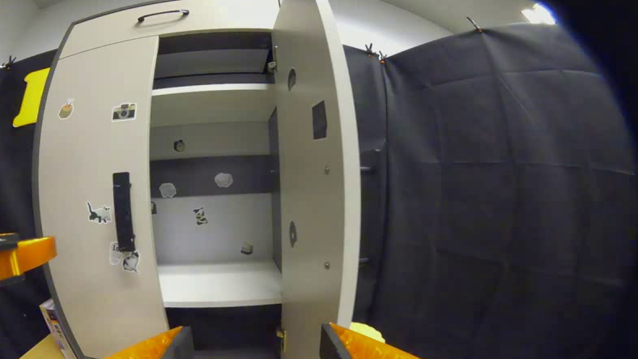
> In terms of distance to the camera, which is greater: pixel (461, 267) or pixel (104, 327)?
Pixel (461, 267).
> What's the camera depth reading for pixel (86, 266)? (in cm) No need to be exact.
Approx. 30 cm.
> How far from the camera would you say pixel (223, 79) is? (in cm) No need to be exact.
Approx. 68 cm.
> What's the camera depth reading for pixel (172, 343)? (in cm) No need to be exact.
Approx. 10 cm.
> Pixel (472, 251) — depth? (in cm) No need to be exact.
Approx. 81 cm.
